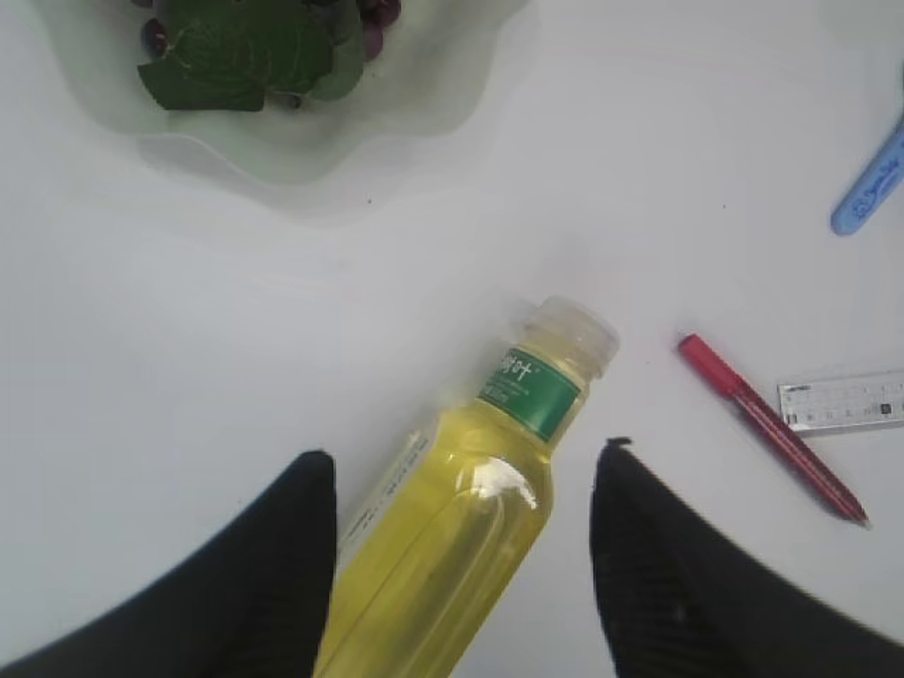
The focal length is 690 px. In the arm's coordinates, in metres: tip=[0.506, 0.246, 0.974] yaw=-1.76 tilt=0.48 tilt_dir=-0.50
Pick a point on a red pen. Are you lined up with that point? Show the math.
Red pen: at (786, 444)
Spot straight below the gripper: (387, 419)
Offset right in the image ≈ 0.198 m
Offset up in the image ≈ -0.010 m
Image right, in the arm's axes = (cos(yaw), sin(yaw)) = (cos(-1.76), sin(-1.76)) = (-0.188, -0.982)
Image up, in the arm's axes = (-sin(yaw), cos(yaw)) = (0.982, -0.188)
Move = offset right × image right + offset up × image up = 0.198 × (-0.188, -0.982) + (-0.010) × (0.982, -0.188) = (-0.047, -0.193) m
Goal = tip + move = (0.506, 0.246) + (-0.047, -0.193) = (0.459, 0.053) m
Distance to move = √((-0.047)² + (-0.193)²) = 0.199 m
Lined up (within 0.02 m)? 0.199 ≥ 0.02, so no
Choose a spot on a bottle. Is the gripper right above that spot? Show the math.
Bottle: at (431, 551)
Spot straight below the gripper: (387, 419)
Offset right in the image ≈ 0.015 m
Offset up in the image ≈ -0.048 m
Image right, in the arm's axes = (cos(yaw), sin(yaw)) = (cos(-1.76), sin(-1.76)) = (-0.188, -0.982)
Image up, in the arm's axes = (-sin(yaw), cos(yaw)) = (0.982, -0.188)
Move = offset right × image right + offset up × image up = 0.015 × (-0.188, -0.982) + (-0.048) × (0.982, -0.188) = (-0.050, -0.006) m
Goal = tip + move = (0.506, 0.246) + (-0.050, -0.006) = (0.456, 0.240) m
Distance to move = √((-0.050)² + (-0.006)²) = 0.050 m
Lined up (within 0.02 m)? 0.050 ≥ 0.02, so no
